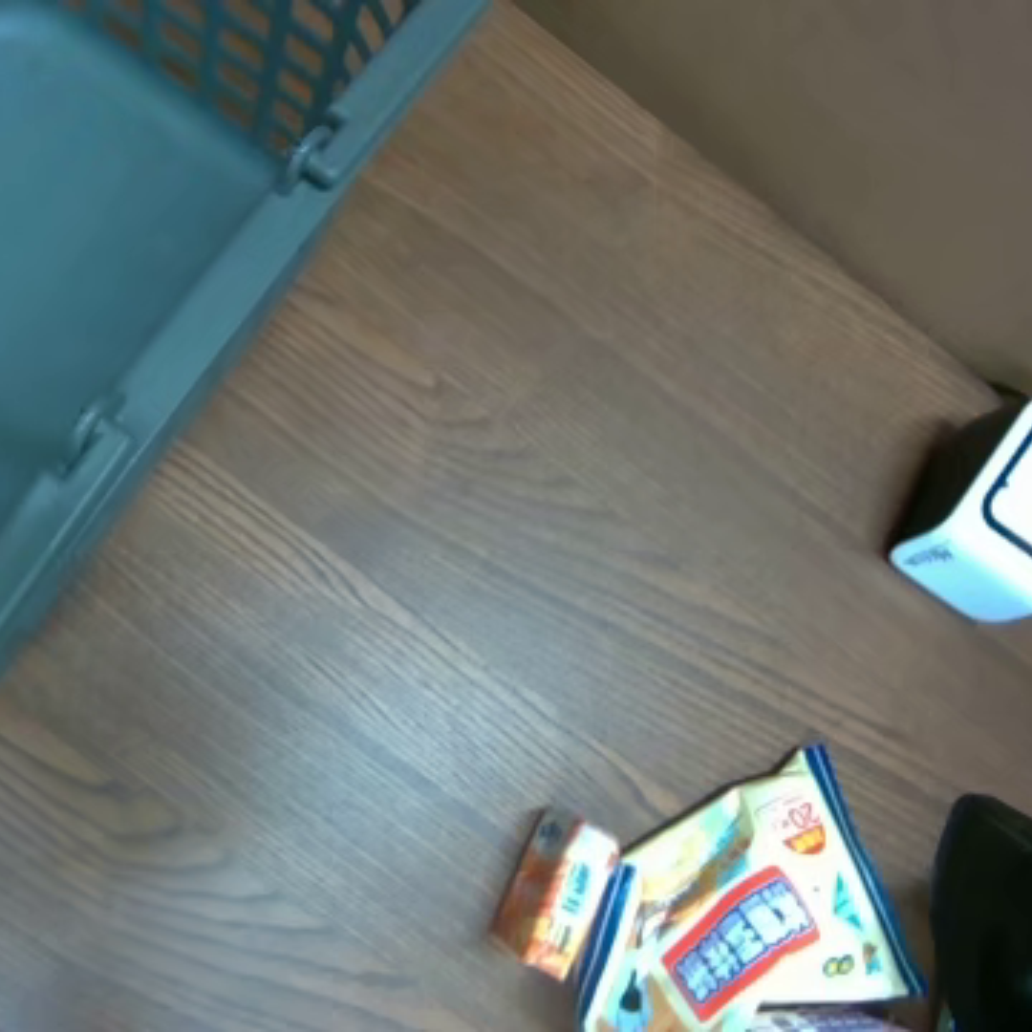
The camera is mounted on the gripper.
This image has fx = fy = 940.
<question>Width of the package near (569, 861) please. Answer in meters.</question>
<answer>0.045 meters</answer>
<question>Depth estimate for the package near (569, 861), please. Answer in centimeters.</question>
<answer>46.9 centimeters</answer>
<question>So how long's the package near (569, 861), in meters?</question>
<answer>0.072 meters</answer>
